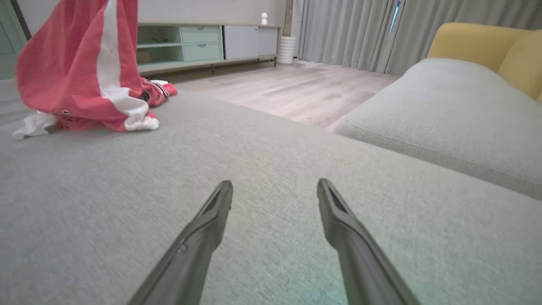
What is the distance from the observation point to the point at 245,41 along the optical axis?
92.91 inches

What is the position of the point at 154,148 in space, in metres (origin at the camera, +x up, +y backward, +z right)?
(0.025, -0.244, -0.137)

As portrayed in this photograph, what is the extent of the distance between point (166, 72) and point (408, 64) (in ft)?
10.42

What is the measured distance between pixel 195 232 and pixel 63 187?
199mm

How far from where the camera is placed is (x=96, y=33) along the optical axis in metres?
0.24

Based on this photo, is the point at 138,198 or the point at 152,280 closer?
the point at 152,280

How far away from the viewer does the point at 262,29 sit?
249.0 centimetres

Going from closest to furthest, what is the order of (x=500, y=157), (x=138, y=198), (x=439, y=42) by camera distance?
(x=138, y=198), (x=500, y=157), (x=439, y=42)

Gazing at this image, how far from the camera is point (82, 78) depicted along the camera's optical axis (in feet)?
0.81

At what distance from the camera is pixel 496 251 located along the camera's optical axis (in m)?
0.14

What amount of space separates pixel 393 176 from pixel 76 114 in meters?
0.38

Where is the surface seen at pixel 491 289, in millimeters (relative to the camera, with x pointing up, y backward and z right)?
(-75, -120, 136)

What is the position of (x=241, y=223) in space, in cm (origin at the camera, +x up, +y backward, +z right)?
(-4.1, -15.6, -2.2)

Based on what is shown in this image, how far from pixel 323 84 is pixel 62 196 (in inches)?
93.89

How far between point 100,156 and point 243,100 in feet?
5.06

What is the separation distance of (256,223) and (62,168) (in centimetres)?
21.9

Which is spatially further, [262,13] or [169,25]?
[262,13]

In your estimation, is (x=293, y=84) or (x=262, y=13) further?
(x=262, y=13)

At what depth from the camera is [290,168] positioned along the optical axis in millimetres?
218

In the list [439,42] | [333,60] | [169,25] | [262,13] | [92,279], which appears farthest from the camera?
[333,60]

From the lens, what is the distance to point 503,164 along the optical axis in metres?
0.34

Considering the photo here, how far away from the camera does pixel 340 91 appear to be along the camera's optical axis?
2027 mm

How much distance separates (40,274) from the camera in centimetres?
12.4
